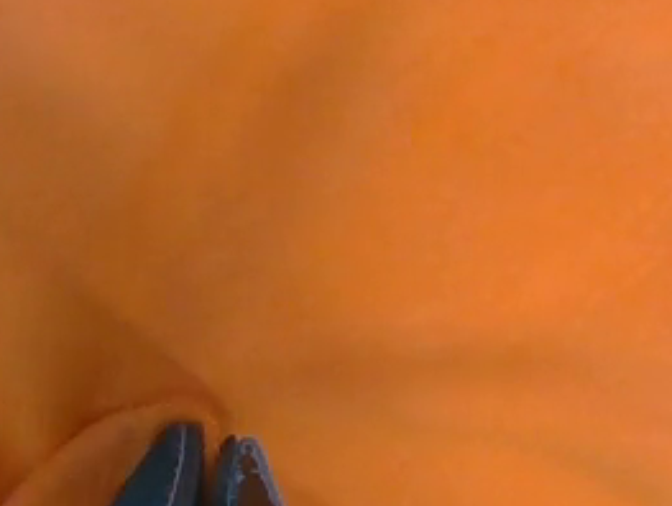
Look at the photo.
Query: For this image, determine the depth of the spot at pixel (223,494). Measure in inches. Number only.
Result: 4.5
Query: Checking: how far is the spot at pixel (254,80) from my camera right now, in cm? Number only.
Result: 15.2
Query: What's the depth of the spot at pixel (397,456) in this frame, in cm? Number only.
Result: 16.8
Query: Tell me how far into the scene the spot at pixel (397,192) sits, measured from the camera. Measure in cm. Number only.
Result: 16.0
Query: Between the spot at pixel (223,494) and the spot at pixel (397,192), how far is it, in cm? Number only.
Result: 6.3
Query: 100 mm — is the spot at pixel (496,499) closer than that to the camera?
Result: No
